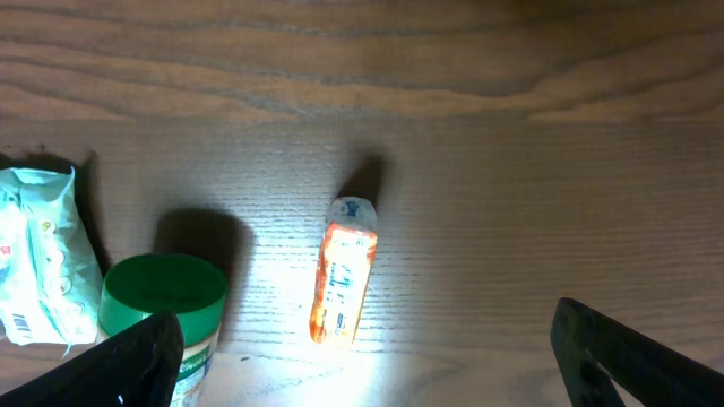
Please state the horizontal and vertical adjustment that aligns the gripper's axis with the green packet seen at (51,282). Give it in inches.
To center the green packet seen at (51,282) on the tool axis, the gripper moves 7.4 inches to the left and 2.6 inches down.
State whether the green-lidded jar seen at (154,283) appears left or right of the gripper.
For the green-lidded jar seen at (154,283), it's left.
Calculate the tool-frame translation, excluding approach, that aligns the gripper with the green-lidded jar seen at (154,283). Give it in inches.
It's 4.6 inches to the left and 2.3 inches down in the gripper's frame.
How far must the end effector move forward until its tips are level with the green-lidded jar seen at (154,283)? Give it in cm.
Roughly 9.7 centimeters ahead of the tips.
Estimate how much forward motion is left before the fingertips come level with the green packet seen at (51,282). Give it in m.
About 0.107 meters.
